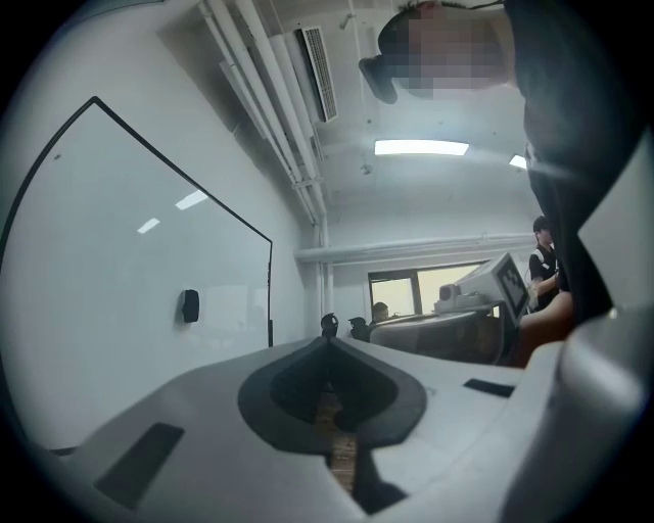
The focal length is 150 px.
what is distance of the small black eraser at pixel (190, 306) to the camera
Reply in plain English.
It's 43cm away.

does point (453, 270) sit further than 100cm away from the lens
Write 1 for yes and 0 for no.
1

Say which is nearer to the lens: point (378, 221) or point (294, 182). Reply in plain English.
I'd say point (294, 182).

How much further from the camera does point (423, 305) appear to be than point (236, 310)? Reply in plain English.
Just about 192cm.

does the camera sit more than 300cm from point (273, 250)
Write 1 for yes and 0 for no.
0

